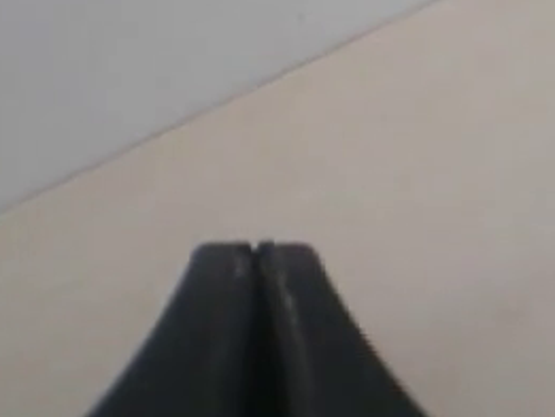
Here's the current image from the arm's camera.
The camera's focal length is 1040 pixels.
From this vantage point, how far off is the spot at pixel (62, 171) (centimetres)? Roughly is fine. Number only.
78
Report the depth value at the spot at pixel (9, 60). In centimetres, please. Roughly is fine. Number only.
70
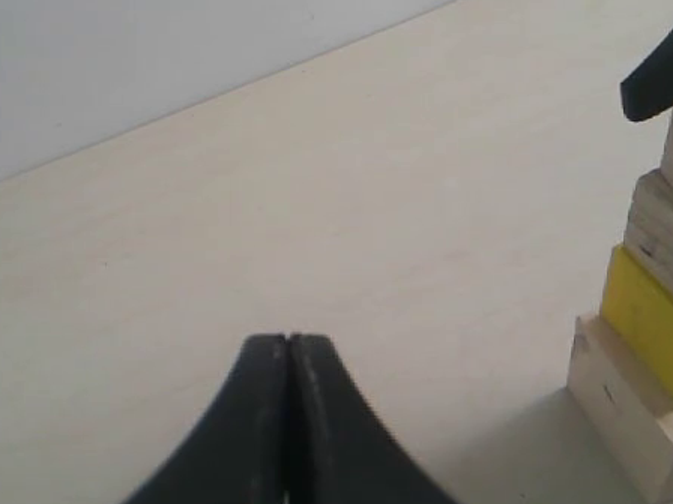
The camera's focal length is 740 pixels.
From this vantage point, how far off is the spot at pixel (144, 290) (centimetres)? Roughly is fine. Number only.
57
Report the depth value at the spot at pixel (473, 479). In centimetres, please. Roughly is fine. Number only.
45
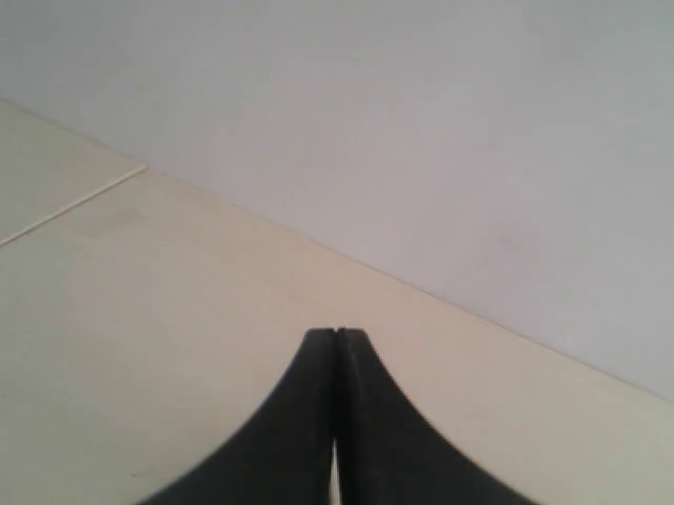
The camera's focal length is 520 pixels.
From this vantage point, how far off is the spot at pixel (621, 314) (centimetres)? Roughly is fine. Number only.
71
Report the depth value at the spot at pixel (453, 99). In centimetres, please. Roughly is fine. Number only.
65
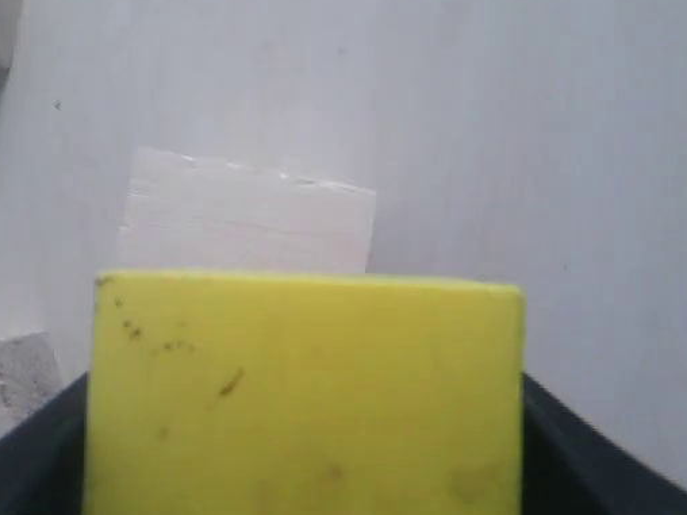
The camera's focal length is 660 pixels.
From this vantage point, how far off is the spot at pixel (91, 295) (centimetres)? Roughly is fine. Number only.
28
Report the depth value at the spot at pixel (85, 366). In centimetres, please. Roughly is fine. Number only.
28
